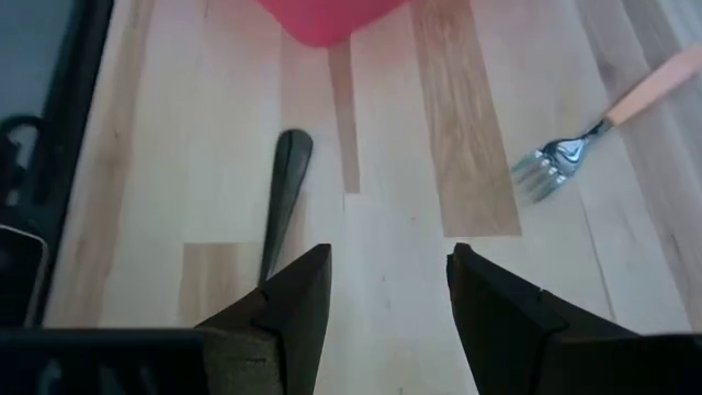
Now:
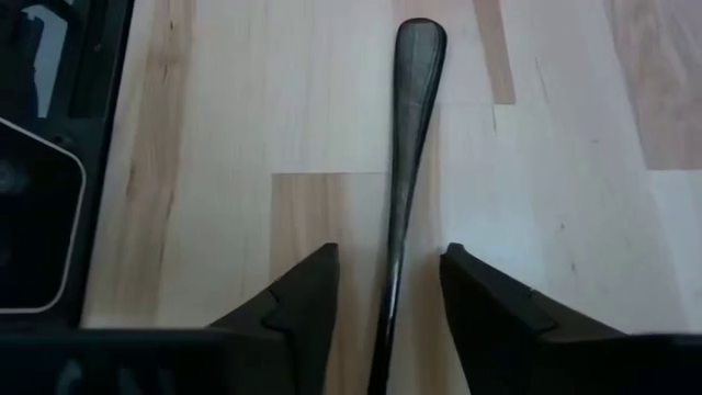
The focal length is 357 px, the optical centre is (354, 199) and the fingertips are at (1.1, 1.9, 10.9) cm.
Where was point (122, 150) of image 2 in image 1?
[73, 229]
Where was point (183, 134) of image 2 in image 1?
[122, 216]
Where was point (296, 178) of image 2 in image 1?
[201, 246]
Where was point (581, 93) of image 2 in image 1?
[406, 184]
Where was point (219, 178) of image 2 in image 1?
[148, 246]
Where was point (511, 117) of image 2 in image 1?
[356, 203]
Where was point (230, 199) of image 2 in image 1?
[155, 261]
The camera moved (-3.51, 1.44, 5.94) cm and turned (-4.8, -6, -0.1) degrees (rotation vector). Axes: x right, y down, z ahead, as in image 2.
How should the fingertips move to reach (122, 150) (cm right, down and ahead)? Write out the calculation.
Match in image 1: (73, 229)
Lens distortion: small
Without the rotation = (73, 229) rotated by (4.8, 6, 0.1) degrees = (130, 198)
Disparity in y = 198 - 150 = 48 px
Pixels from centre = 198 - 199 = -1 px
Depth = (focal length * move down - pixels from centre * move ahead) / disparity = (357 * 1.44 - (-1) * 5.94) / 48 = (514.08 - (-5.94)) / 48 = 520.02 / 48 = 10.8 cm
Right of the camera = (x - centre x) * depth / focal length = (122 - 354) * 10.8 / 357 = -7.0 cm
Down from the camera = (y - centre y) * depth / focal length = (150 - 199) * 10.8 / 357 = -1.5 cm
Offset = (right, down, depth) - fingertips = (-7.0, -1.5, 10.8) - (1.1, 1.9, 10.9) = (-8.1, -3.4, -0.1) cm
Would closing now pinch that exact spot? no
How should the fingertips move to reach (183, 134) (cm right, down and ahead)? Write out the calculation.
Match in image 1: (122, 216)
Lens distortion: small
Without the rotation = (122, 216) rotated by (4.8, 6, 0.1) degrees = (172, 186)
Disparity in y = 186 - 134 = 52 px
Pixels from centre = 186 - 199 = -13 px
Depth = (focal length * move down - pixels from centre * move ahead) / disparity = (357 * 1.44 - (-13) * 5.94) / 52 = (514.08 - (-77.22)) / 52 = 591.3 / 52 = 11.4 cm
Right of the camera = (x - centre x) * depth / focal length = (183 - 354) * 11.4 / 357 = -5.5 cm
Down from the camera = (y - centre y) * depth / focal length = (134 - 199) * 11.4 / 357 = -2.1 cm
Offset = (right, down, depth) - fingertips = (-5.5, -2.1, 11.4) - (1.1, 1.9, 10.9) = (-6.6, -4.0, 0.5) cm
Would closing now pinch that exact spot? no
